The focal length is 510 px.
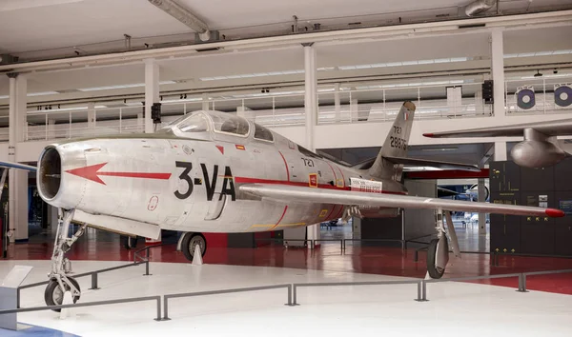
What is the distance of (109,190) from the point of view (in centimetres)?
701

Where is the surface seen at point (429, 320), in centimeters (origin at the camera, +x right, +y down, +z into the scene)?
(191, 203, 679)

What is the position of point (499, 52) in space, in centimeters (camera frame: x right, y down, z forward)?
(654, -356, 1562)

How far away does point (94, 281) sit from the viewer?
31.2 ft

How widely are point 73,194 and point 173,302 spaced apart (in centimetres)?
254

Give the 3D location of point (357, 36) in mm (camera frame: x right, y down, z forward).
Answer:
(2336, -4284, 16516)

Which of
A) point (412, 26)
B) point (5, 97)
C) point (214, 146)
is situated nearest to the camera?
point (214, 146)

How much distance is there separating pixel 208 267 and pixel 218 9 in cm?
803

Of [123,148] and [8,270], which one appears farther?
[8,270]

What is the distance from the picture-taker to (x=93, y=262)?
14.3 m

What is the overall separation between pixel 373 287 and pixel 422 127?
770 centimetres

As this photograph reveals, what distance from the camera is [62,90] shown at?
2505 cm

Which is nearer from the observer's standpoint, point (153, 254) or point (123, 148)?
point (123, 148)

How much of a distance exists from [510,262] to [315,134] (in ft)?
22.8

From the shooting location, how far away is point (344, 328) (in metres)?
6.36

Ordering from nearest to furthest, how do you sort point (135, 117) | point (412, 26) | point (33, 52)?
point (412, 26), point (33, 52), point (135, 117)

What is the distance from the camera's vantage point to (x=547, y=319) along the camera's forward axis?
22.2 feet

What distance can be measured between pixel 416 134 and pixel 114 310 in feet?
36.9

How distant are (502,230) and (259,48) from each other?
31.8ft

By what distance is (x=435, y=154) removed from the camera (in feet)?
86.1

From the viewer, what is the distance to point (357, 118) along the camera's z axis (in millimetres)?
23484

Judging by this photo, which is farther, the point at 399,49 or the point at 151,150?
the point at 399,49

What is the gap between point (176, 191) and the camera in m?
7.82
